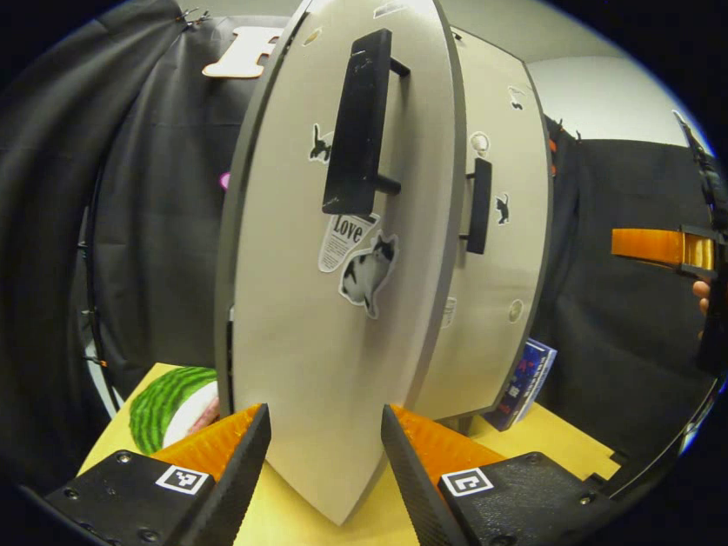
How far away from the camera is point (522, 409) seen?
505 mm

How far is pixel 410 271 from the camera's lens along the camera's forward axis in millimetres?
146

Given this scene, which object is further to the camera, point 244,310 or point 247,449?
point 244,310

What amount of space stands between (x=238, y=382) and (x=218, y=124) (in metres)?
0.66

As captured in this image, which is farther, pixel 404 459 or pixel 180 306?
pixel 180 306

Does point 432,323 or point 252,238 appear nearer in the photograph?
point 432,323

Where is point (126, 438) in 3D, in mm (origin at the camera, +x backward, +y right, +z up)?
(-256, -394, -319)

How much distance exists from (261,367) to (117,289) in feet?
1.60

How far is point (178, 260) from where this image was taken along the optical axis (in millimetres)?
550

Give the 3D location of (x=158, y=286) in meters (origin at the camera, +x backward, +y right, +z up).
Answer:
(-0.538, -0.491, -0.030)

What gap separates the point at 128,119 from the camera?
374 mm

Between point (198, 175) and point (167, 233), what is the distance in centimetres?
17.5

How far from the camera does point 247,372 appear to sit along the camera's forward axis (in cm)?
27.9

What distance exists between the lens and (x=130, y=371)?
476 mm

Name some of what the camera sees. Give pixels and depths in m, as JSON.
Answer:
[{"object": "watermelon-patterned coaster", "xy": [166, 402], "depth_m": 0.311}, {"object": "blue box", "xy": [527, 380], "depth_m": 0.474}]

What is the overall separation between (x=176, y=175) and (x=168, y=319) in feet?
1.34

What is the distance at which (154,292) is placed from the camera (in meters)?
0.54

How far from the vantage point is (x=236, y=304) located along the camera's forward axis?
11.54 inches
